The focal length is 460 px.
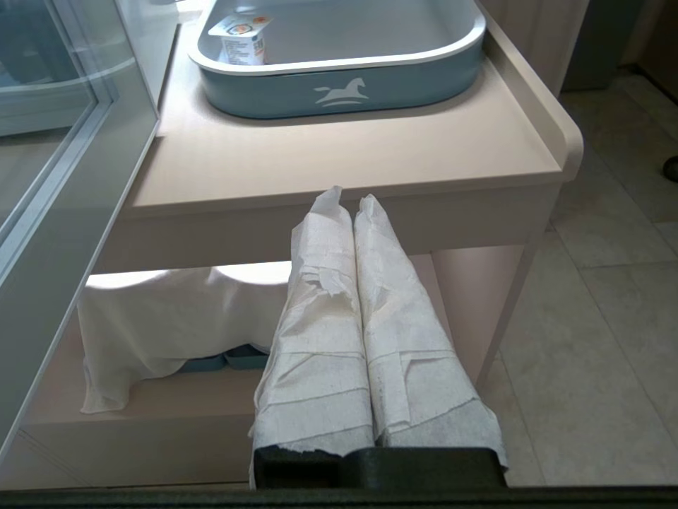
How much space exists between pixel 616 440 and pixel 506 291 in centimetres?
82.2

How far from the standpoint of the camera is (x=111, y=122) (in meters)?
0.401

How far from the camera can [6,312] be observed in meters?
0.258

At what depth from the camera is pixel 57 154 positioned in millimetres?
335

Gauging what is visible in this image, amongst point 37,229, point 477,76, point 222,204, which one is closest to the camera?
point 37,229

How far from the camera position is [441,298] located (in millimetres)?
933

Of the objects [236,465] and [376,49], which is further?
[236,465]

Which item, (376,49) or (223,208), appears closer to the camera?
(223,208)

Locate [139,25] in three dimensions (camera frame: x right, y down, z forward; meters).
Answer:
(-0.218, -0.250, 0.484)

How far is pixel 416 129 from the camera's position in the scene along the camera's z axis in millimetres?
483

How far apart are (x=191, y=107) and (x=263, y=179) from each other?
0.175 metres

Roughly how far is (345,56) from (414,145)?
21.3cm

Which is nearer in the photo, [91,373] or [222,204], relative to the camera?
[222,204]

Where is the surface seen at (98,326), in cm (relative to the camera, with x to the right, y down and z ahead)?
(-39.9, 12.0, 73.3)

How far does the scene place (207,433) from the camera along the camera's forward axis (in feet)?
2.771

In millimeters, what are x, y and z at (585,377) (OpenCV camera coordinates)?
(639, 319, 1231)

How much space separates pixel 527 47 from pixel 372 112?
0.725m

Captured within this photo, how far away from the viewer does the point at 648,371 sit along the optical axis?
4.074ft

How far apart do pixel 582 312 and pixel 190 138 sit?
125.3 centimetres

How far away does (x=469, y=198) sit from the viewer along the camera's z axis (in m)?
0.443

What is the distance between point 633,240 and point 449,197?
1.374 m

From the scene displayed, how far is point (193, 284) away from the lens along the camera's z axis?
27.60 inches

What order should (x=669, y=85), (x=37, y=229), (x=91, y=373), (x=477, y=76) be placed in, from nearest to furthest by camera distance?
(x=37, y=229), (x=477, y=76), (x=91, y=373), (x=669, y=85)
